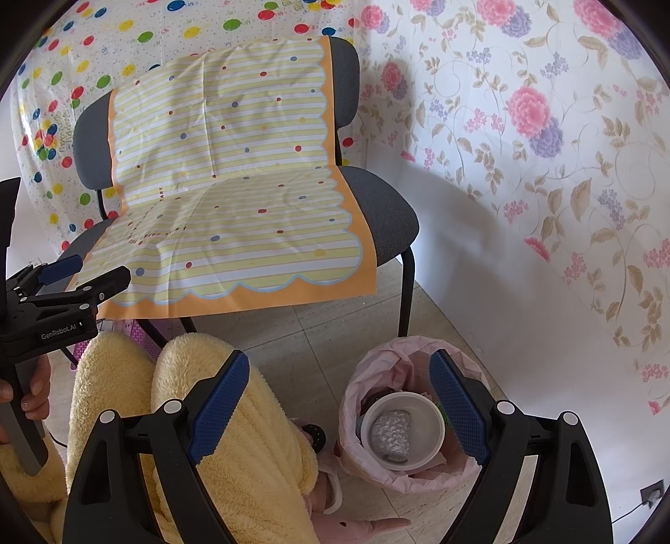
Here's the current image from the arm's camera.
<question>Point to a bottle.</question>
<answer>not visible</answer>
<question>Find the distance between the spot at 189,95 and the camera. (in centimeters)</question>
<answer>approximately 39.0 centimeters</answer>
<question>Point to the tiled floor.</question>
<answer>318,334</answer>
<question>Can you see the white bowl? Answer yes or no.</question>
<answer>yes</answer>
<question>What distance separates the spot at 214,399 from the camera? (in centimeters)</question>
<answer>approximately 7.8 centimeters</answer>
